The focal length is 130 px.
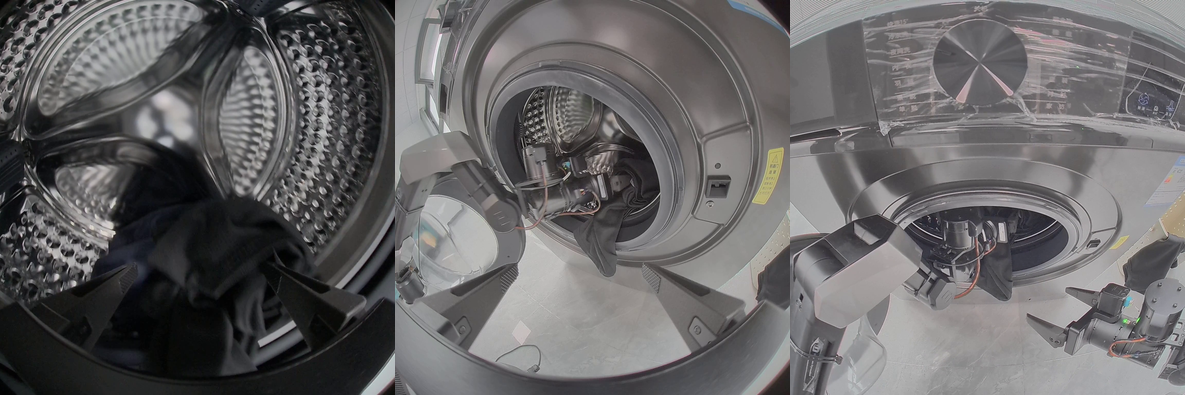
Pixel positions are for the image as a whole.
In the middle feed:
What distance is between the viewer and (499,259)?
33.2 centimetres

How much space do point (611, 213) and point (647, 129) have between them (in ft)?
0.70

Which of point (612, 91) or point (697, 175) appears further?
point (697, 175)

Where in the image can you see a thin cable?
(539,354)

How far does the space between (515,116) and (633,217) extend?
0.958 ft

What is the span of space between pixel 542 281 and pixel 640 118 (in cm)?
73.0

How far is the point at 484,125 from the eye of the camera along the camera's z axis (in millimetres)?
169

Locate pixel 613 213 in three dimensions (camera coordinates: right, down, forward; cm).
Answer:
(4.4, 3.4, 28.6)

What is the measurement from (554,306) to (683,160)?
25.48 inches

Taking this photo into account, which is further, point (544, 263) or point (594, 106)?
point (544, 263)

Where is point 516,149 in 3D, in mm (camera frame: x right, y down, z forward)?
(-163, -105, 251)

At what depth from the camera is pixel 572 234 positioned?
0.31 metres

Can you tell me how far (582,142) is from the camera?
1.486 ft

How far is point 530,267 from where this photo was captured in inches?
25.77

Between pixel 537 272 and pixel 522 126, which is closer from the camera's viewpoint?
pixel 522 126

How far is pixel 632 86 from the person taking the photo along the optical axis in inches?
2.99

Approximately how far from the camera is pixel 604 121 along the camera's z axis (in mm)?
359

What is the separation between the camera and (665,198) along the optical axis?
12.8 centimetres
